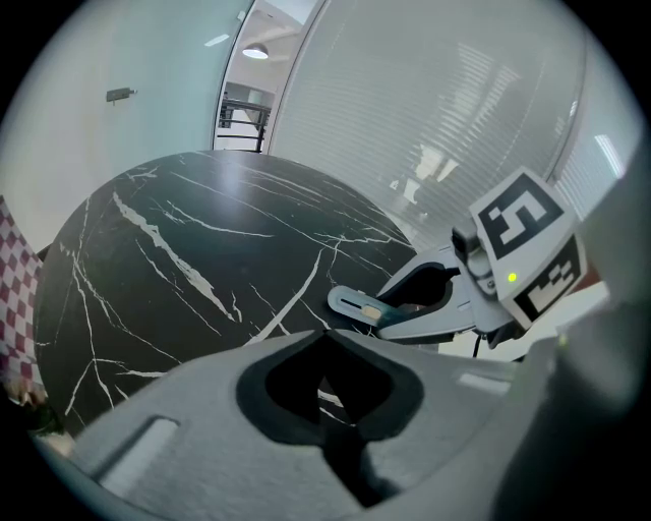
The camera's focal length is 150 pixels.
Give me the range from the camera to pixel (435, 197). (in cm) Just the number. 45.1
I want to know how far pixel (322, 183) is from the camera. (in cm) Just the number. 48.2
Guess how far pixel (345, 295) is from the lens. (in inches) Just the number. 6.5
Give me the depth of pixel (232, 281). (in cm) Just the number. 14.9
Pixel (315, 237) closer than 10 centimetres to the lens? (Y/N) N
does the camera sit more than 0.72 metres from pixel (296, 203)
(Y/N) N
